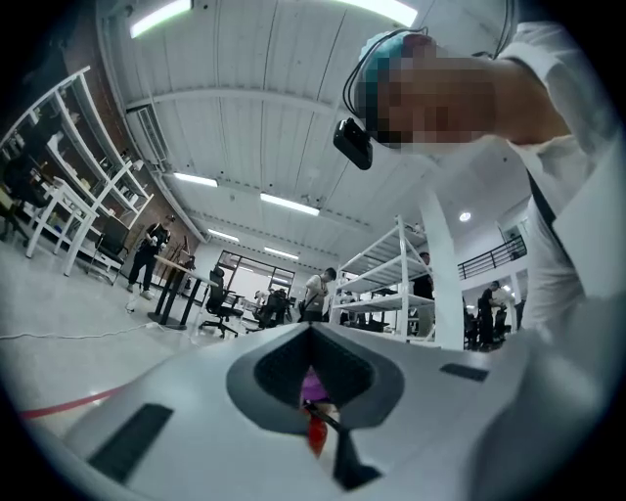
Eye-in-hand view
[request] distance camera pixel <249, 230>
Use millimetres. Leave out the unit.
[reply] 4499
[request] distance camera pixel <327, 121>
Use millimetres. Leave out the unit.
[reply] 1553
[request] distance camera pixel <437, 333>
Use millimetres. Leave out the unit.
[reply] 1044
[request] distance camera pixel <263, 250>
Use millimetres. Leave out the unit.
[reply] 5097
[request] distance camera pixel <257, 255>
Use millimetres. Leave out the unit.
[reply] 5131
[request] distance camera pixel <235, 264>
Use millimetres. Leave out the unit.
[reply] 4956
